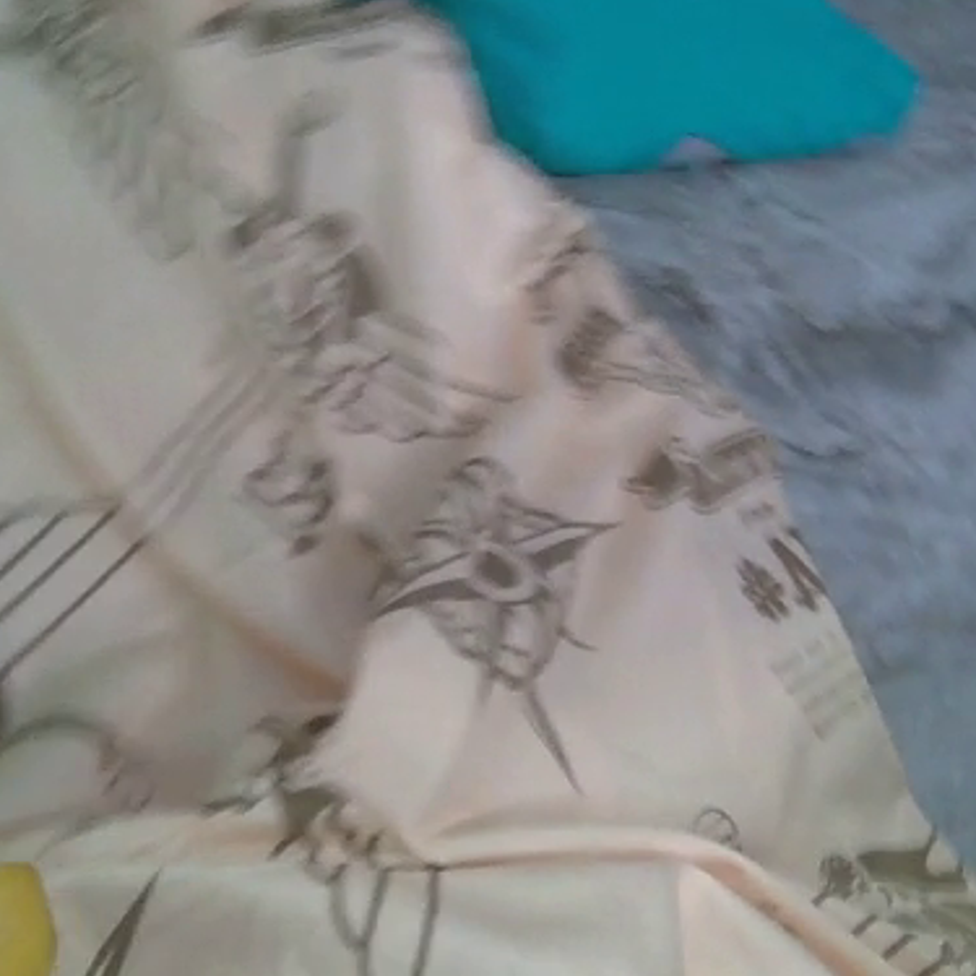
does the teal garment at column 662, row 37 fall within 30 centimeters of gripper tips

No.

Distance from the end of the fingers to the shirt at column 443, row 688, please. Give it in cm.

14.0 centimeters.

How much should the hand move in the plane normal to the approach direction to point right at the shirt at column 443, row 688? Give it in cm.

Left: 1.7 centimeters / down: 6.1 centimeters.

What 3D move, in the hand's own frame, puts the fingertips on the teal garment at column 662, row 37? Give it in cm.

Right: 6.0 centimeters / up: 7.4 centimeters / forward: 40.3 centimeters.

